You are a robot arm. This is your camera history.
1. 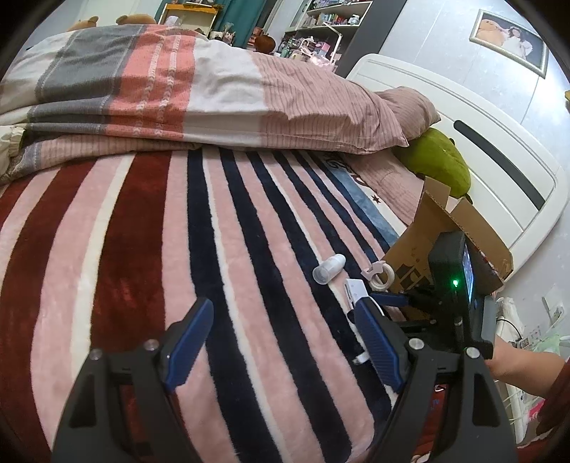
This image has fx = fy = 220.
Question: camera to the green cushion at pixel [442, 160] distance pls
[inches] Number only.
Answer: 22.6

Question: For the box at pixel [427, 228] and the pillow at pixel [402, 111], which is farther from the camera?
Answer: pillow

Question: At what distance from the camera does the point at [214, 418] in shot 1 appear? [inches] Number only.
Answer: 4.8

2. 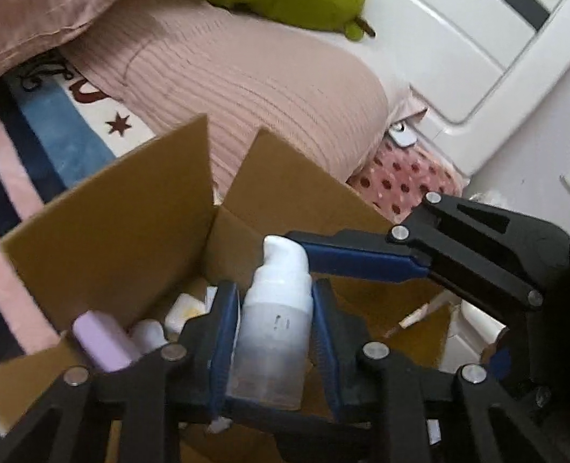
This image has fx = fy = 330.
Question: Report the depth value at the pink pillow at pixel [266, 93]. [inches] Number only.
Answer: 13.6

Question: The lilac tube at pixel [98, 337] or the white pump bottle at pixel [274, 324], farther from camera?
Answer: lilac tube

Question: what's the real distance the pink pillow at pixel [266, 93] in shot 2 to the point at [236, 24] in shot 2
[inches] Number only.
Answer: 8.0

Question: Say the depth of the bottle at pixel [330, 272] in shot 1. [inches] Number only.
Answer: 10.7

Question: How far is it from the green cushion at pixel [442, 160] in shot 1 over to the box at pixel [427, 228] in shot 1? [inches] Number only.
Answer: 21.9

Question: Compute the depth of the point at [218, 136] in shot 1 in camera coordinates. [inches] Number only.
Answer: 15.2

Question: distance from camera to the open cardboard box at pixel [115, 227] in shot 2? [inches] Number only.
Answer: 5.9

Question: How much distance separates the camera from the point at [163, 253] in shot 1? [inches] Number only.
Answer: 8.4

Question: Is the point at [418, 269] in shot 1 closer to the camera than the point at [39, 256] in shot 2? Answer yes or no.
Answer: no

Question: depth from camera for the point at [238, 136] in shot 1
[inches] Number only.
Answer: 16.0

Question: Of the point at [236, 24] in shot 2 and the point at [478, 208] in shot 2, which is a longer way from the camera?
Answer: point at [236, 24] in shot 2

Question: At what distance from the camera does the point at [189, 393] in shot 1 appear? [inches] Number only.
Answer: 5.1

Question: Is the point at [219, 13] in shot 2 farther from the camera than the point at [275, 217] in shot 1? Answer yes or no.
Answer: yes

